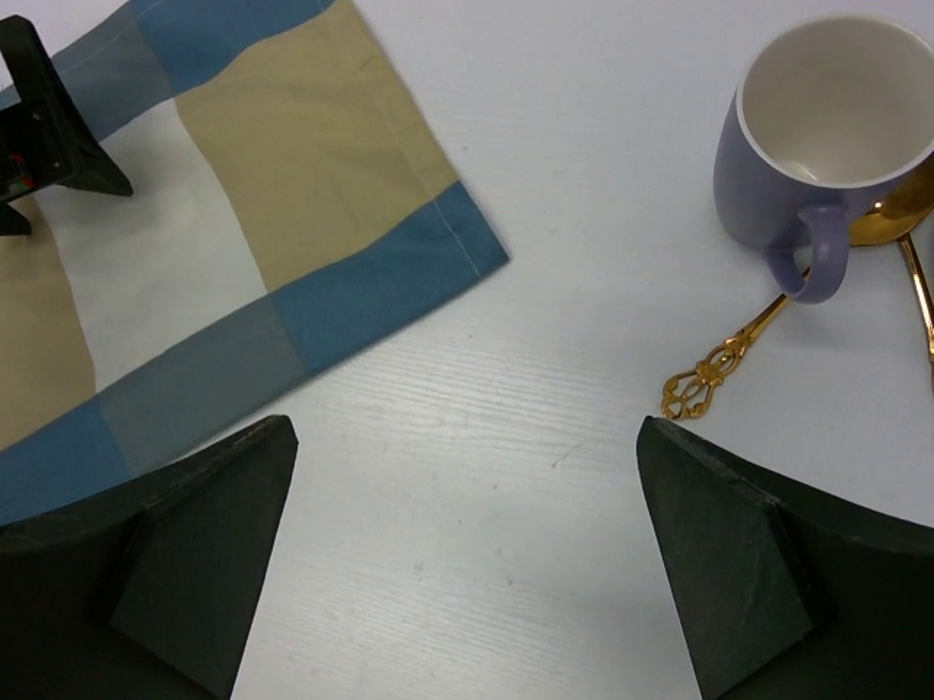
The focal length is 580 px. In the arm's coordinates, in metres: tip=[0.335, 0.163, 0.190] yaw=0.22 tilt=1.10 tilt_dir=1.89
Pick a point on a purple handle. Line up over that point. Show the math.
Purple handle: at (828, 225)
Spot straight below the gripper: (535, 461)
Error right in the picture ~ 0.135 m
Error up in the picture ~ 0.091 m
Picture right, in the arm's axes = (cos(yaw), sin(yaw)) = (cos(0.22), sin(0.22)) = (0.976, 0.218)
Picture up, in the arm's axes = (-sin(yaw), cos(yaw)) = (-0.218, 0.976)
Move = error right * picture right + error up * picture up = 0.135 * (0.976, 0.218) + 0.091 * (-0.218, 0.976) = (0.112, 0.118) m
Target = tip + move = (0.335, 0.163) + (0.112, 0.118) = (0.447, 0.281) m
Distance to move = sqrt(0.112**2 + 0.118**2) = 0.163 m
Lined up before the move (within 0.02 m)? 0.163 >= 0.02, so no
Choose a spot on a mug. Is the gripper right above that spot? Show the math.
Mug: at (828, 127)
Spot straight below the gripper: (535, 461)
Error right in the picture ~ 0.156 m
Error up in the picture ~ 0.156 m
Picture right, in the arm's axes = (cos(yaw), sin(yaw)) = (cos(0.22), sin(0.22)) = (0.976, 0.218)
Picture up, in the arm's axes = (-sin(yaw), cos(yaw)) = (-0.218, 0.976)
Move = error right * picture right + error up * picture up = 0.156 * (0.976, 0.218) + 0.156 * (-0.218, 0.976) = (0.118, 0.186) m
Target = tip + move = (0.335, 0.163) + (0.118, 0.186) = (0.453, 0.349) m
Distance to move = sqrt(0.118**2 + 0.186**2) = 0.220 m
Lined up (within 0.02 m)? 0.220 >= 0.02, so no
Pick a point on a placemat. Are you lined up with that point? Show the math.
Placemat: at (299, 219)
Spot straight below the gripper: (535, 461)
Error right in the picture ~ -0.153 m
Error up in the picture ~ 0.163 m
Picture right, in the arm's axes = (cos(yaw), sin(yaw)) = (cos(0.22), sin(0.22)) = (0.976, 0.218)
Picture up, in the arm's axes = (-sin(yaw), cos(yaw)) = (-0.218, 0.976)
Move = error right * picture right + error up * picture up = -0.153 * (0.976, 0.218) + 0.163 * (-0.218, 0.976) = (-0.185, 0.126) m
Target = tip + move = (0.335, 0.163) + (-0.185, 0.126) = (0.150, 0.289) m
Distance to move = sqrt((-0.185)**2 + 0.126**2) = 0.224 m
Lined up (within 0.02 m)? 0.224 >= 0.02, so no
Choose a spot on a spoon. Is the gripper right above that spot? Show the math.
Spoon: at (890, 222)
Spot straight below the gripper: (535, 461)
Error right in the picture ~ 0.193 m
Error up in the picture ~ 0.118 m
Picture right, in the arm's axes = (cos(yaw), sin(yaw)) = (cos(0.22), sin(0.22)) = (0.976, 0.218)
Picture up, in the arm's axes = (-sin(yaw), cos(yaw)) = (-0.218, 0.976)
Move = error right * picture right + error up * picture up = 0.193 * (0.976, 0.218) + 0.118 * (-0.218, 0.976) = (0.163, 0.157) m
Target = tip + move = (0.335, 0.163) + (0.163, 0.157) = (0.498, 0.320) m
Distance to move = sqrt(0.163**2 + 0.157**2) = 0.226 m
Lined up (within 0.02 m)? 0.226 >= 0.02, so no
